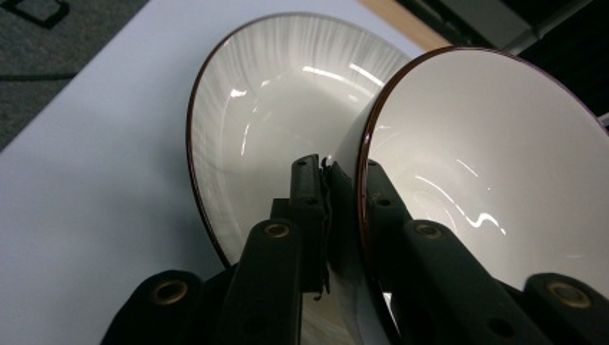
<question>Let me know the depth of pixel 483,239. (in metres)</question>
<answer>0.169</answer>
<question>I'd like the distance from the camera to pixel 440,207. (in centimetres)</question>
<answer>17.2</answer>
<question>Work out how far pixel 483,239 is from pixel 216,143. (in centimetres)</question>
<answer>14.8</answer>
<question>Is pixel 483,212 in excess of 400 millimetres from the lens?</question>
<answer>no</answer>
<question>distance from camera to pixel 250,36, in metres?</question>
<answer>0.146</answer>
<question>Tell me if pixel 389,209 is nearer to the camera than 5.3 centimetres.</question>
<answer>no</answer>
